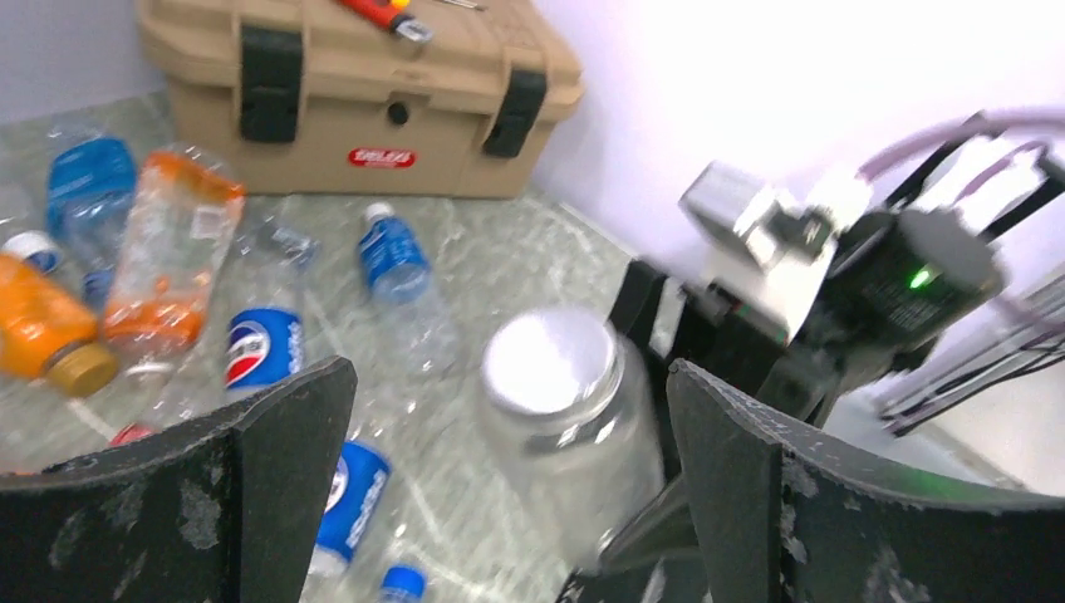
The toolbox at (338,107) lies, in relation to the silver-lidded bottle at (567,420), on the left side of it in the image.
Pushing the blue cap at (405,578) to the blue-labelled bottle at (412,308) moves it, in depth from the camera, farther
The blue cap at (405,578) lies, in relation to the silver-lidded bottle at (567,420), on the left side of it in the image.
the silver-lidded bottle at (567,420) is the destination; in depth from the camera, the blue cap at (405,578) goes closer
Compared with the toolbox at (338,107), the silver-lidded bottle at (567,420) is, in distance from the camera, closer.
